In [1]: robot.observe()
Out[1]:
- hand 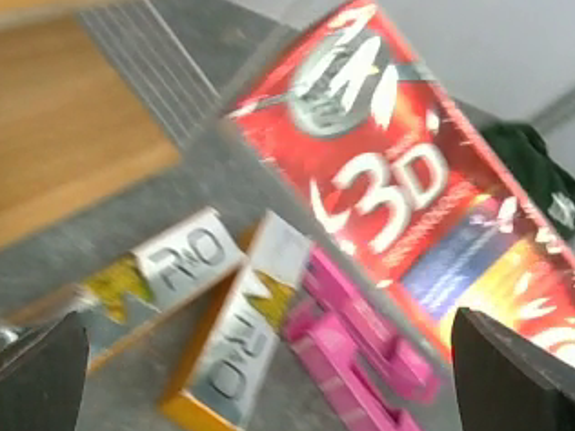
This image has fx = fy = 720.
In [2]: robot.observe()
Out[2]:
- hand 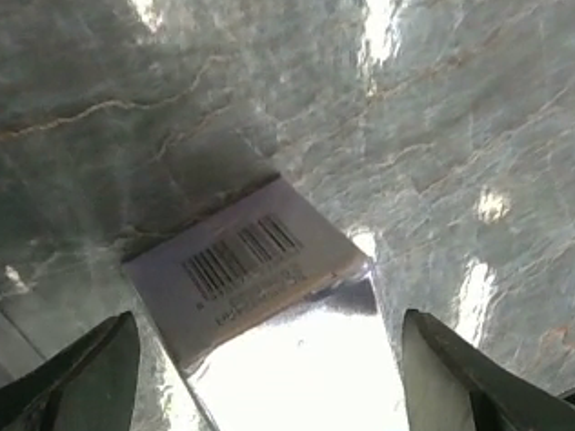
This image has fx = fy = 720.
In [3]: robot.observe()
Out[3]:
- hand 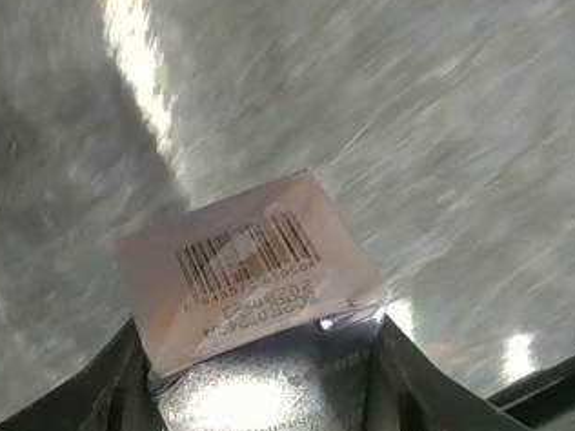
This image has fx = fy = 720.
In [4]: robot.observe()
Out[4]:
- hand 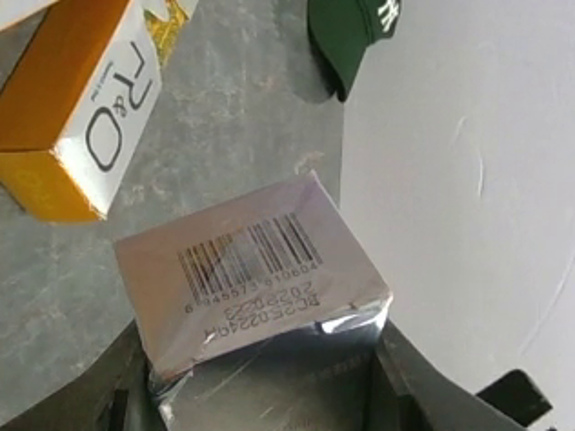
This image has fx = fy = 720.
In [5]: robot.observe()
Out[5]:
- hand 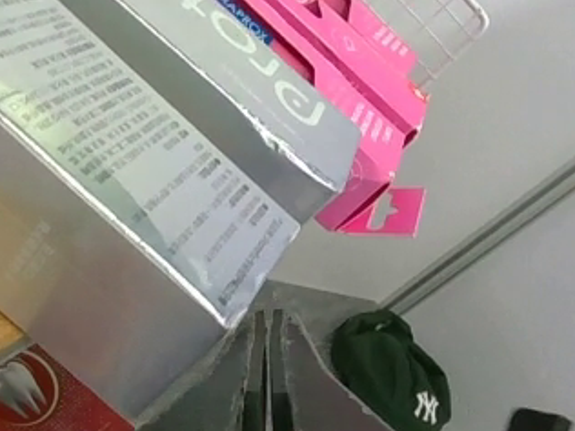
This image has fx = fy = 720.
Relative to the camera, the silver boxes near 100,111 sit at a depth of 143 millimeters.
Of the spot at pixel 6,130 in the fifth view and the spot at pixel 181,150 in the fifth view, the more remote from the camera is the spot at pixel 181,150 in the fifth view.
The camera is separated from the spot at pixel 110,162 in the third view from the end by 199 millimeters.
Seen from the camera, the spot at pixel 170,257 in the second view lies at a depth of 157 millimeters.
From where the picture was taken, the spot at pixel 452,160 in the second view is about 195 millimeters away.
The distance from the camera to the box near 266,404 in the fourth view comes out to 129 millimeters.
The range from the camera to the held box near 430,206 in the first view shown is 226 millimeters.
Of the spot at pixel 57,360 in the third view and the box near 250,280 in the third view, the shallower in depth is the box near 250,280 in the third view.
